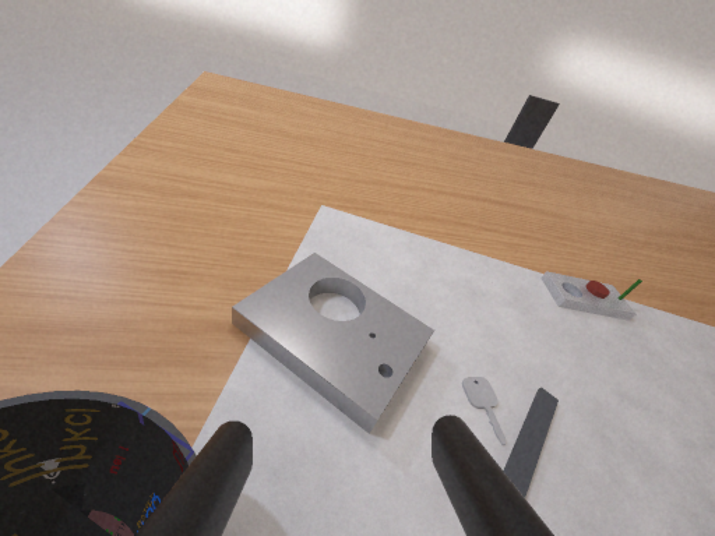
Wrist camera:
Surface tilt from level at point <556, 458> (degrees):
0
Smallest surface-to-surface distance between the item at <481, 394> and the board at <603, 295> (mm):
182
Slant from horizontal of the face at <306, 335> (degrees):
0
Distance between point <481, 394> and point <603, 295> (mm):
258
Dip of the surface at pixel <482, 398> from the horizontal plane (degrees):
1
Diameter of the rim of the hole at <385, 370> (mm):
12
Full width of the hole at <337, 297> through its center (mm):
52
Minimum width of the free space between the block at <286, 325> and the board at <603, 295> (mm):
208
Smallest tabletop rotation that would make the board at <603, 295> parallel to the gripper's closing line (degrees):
3
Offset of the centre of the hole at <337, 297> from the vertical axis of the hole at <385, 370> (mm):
78
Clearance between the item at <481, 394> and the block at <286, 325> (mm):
42
